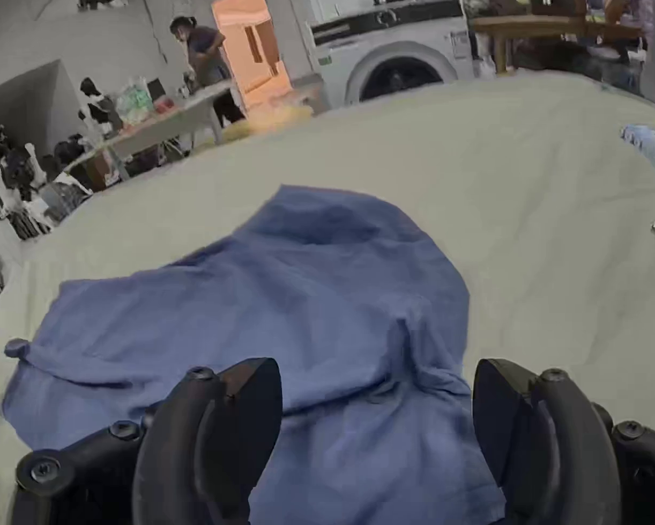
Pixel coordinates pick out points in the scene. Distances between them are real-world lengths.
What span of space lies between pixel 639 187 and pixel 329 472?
404mm

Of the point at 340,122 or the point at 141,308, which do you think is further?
the point at 340,122

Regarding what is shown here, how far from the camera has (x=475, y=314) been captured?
0.655ft

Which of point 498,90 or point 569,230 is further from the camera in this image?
point 498,90

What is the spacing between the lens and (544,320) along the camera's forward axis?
173 mm

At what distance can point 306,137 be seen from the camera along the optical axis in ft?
2.19

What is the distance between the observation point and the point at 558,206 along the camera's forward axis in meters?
0.24

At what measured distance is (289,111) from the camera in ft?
5.69

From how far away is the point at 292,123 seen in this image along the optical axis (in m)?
0.84

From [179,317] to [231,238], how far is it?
3.94 inches

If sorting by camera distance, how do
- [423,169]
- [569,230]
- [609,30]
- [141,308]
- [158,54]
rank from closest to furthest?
1. [569,230]
2. [141,308]
3. [423,169]
4. [609,30]
5. [158,54]

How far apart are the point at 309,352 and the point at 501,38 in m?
1.23

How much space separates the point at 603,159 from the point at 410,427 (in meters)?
0.40

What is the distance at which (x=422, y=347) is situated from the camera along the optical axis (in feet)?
0.59

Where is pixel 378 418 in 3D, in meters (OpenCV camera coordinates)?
(0.026, 0.091, 0.161)

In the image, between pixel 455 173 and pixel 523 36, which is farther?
pixel 523 36

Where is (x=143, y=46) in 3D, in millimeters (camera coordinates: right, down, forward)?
(-3524, -3656, 3962)

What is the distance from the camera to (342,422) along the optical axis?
16.7 centimetres

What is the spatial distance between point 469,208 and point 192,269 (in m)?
0.31

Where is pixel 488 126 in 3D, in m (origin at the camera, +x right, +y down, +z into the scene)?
(0.267, -0.226, 0.425)

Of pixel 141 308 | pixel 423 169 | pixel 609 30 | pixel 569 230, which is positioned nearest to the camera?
pixel 569 230

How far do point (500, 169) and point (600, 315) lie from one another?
22.7 centimetres

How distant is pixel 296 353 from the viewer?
21.4 cm
